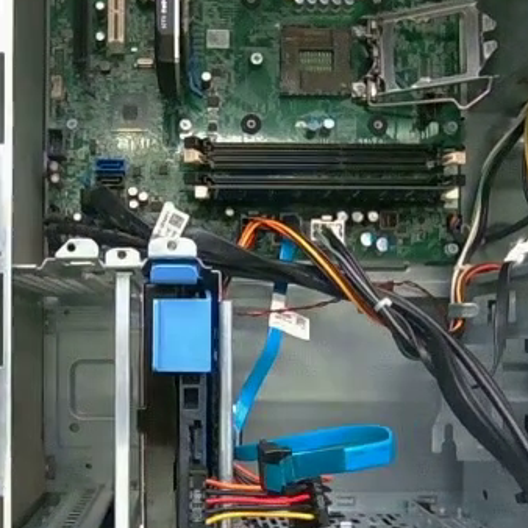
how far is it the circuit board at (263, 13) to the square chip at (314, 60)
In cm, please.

4.2 centimetres

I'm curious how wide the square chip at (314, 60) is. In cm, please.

4.1 centimetres

